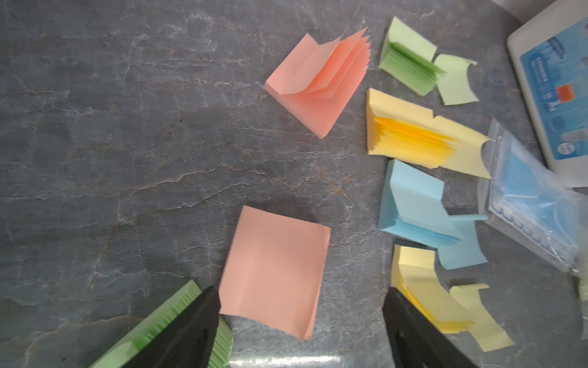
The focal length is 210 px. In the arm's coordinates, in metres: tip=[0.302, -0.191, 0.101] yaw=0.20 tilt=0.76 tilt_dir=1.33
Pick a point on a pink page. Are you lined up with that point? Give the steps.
Pink page: at (274, 267)
Where the gripper would land if lowered vertically: (264, 270)
Error right in the image ≈ 0.007 m
Error up in the image ≈ 0.002 m
Image right, in the arm's axes = (cos(yaw), sin(yaw)) = (cos(0.20), sin(0.20)) = (0.980, 0.199)
Image up, in the arm's axes = (-sin(yaw), cos(yaw)) = (-0.199, 0.980)
Move = error right × image right + error up × image up = 0.007 × (0.980, 0.199) + 0.002 × (-0.199, 0.980) = (0.006, 0.003) m
Target = tip + move = (0.302, -0.191) + (0.006, 0.003) = (0.308, -0.188) m
Length of the move = √(0.006² + 0.003²) = 0.007 m
Lined up (within 0.02 m)? 0.007 < 0.02, so yes
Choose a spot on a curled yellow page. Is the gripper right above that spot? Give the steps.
Curled yellow page: at (491, 336)
Where the gripper would land if lowered vertically: (264, 270)
Error right in the image ≈ 0.261 m
Error up in the image ≈ -0.086 m
Image right, in the arm's axes = (cos(yaw), sin(yaw)) = (cos(0.20), sin(0.20)) = (0.980, 0.199)
Image up, in the arm's axes = (-sin(yaw), cos(yaw)) = (-0.199, 0.980)
Move = error right × image right + error up × image up = 0.261 × (0.980, 0.199) + (-0.086) × (-0.199, 0.980) = (0.273, -0.032) m
Target = tip + move = (0.302, -0.191) + (0.273, -0.032) = (0.575, -0.223) m
Length of the move = √(0.273² + (-0.032)²) = 0.275 m
Lined up (within 0.02 m)? 0.275 ≥ 0.02, so no
